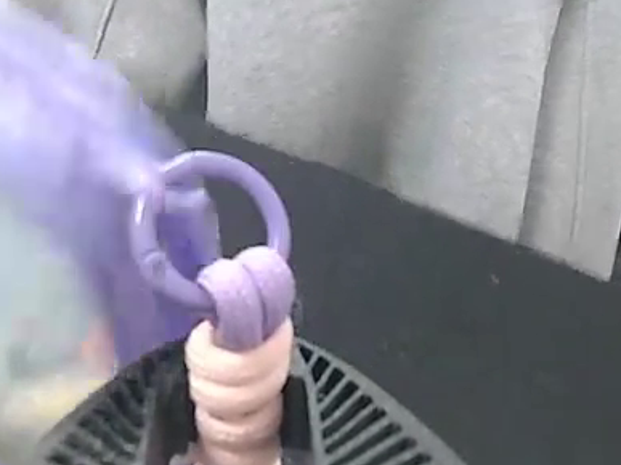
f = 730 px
The distance between the camera and the point at <459, 343> comes out to 13.8 inches.
The distance between the lens and the point at <235, 13> is 20.2 inches.
The point at <138, 10> lies at roughly 21.3 inches from the camera.
The camera is separated from the point at <549, 8> by 18.1 inches.
The point at <552, 88> has a depth from the camera of 19.1 inches.
